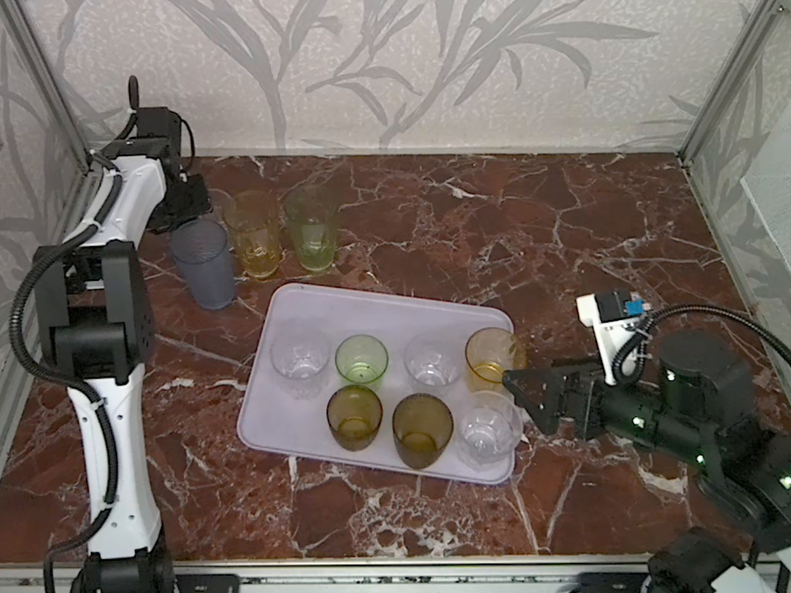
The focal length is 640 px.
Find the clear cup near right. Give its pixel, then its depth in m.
(432, 364), 0.955 m
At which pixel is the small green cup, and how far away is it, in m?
(359, 358), 0.930 m
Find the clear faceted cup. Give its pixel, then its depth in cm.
(301, 359), 95.2 cm
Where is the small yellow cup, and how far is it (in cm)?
(485, 361), 92.9 cm
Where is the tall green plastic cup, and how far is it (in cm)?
(314, 230), 100.3 cm
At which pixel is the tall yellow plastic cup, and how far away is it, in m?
(260, 237), 1.003 m
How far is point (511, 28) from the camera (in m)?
1.08
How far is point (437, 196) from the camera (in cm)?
118.3
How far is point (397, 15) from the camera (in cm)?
106.0
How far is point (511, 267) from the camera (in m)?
1.07
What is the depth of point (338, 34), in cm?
108.8
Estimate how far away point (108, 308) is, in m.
0.61
